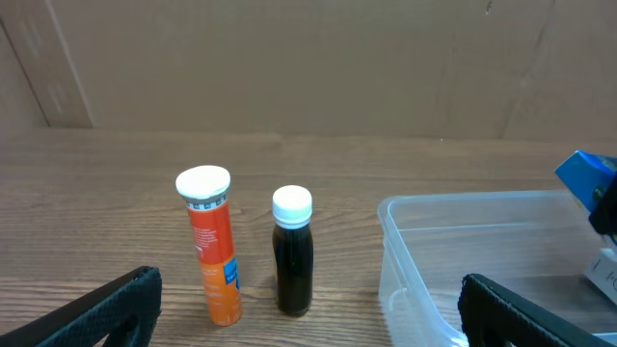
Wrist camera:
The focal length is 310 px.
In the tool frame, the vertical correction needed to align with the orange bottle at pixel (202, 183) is 2.0 centimetres down.
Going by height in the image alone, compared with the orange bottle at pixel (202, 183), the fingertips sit lower.
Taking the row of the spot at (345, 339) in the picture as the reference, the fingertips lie above it.
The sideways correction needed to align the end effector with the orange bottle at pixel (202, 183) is 6.7 centimetres left.
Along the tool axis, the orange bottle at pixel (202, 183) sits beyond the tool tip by 10.4 centimetres.
